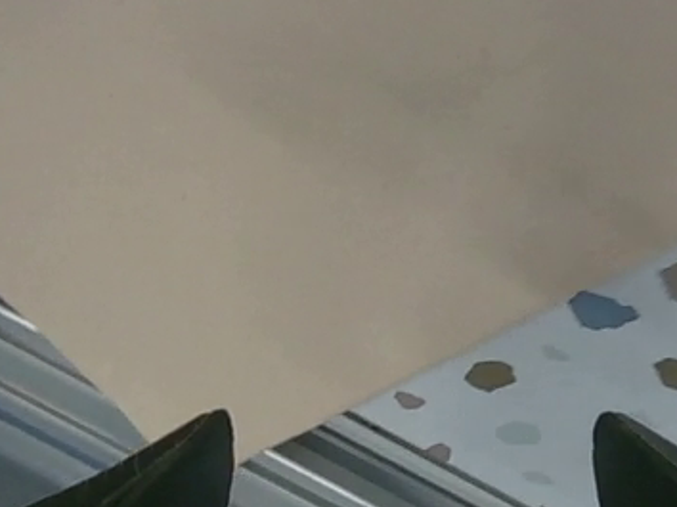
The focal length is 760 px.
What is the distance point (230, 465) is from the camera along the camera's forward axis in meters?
0.147

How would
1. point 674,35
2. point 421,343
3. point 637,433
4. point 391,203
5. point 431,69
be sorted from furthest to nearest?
point 421,343 → point 391,203 → point 431,69 → point 674,35 → point 637,433

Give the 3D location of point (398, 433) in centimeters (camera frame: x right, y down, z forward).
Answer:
(2.1, 6.2, 25.4)

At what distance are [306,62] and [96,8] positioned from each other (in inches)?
2.27

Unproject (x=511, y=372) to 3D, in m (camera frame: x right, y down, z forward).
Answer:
(0.053, 0.036, 0.224)

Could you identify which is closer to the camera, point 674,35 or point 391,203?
point 674,35

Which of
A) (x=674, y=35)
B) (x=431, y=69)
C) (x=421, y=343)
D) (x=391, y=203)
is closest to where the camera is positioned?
(x=674, y=35)

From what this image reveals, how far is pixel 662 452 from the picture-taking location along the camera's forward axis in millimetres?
110

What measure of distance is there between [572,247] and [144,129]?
123mm

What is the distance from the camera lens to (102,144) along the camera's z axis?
0.231 meters

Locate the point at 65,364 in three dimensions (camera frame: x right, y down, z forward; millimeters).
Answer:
(-103, 43, 295)

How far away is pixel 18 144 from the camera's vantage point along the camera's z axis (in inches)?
9.55

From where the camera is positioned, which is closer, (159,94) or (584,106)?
(584,106)

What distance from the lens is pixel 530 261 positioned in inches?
7.93

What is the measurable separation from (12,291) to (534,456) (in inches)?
7.48

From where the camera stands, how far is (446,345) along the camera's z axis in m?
0.227

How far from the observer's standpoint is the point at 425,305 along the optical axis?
0.726 ft

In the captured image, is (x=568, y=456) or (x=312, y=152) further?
(x=568, y=456)

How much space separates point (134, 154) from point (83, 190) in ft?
0.085

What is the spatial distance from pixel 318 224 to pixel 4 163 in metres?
0.103

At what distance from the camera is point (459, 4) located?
0.570 ft

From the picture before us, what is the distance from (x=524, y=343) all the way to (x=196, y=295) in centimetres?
10.7

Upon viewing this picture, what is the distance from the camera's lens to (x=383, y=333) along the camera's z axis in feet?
0.764
